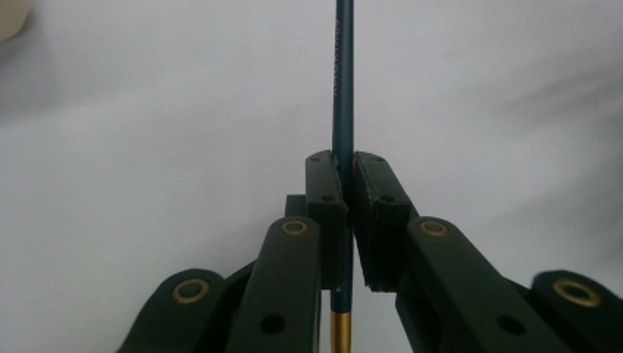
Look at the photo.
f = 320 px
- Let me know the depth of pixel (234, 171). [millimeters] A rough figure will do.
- 162 millimetres.
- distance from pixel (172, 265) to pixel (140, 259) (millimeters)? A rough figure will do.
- 15 millimetres.
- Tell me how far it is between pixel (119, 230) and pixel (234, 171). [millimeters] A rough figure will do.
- 59 millimetres.
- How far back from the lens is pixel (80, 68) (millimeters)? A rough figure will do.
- 147 millimetres.
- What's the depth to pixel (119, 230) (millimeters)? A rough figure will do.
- 147 millimetres.
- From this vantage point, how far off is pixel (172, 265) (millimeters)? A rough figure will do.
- 152 millimetres.
